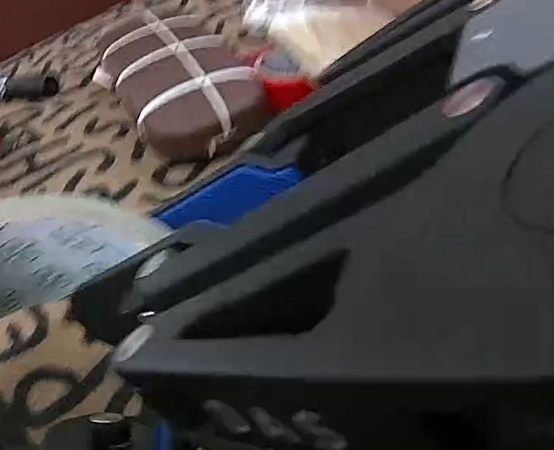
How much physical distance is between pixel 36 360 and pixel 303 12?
170mm

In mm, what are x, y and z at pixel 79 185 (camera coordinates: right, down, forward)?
(-86, -18, 257)

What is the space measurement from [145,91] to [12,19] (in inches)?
9.85

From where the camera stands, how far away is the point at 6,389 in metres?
0.170

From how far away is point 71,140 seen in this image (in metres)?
0.293

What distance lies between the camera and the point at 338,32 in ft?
0.780

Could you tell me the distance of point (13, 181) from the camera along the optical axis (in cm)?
27.1

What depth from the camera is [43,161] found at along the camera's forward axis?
0.925 feet

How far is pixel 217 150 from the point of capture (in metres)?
0.249

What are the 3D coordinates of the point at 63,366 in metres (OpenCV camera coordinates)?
(-0.065, 0.043, 0.176)

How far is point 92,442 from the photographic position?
94 mm

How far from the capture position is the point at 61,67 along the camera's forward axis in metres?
0.386

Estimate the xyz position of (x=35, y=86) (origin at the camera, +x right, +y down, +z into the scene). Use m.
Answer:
(-0.142, -0.085, 0.340)

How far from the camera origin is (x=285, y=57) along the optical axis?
249 millimetres
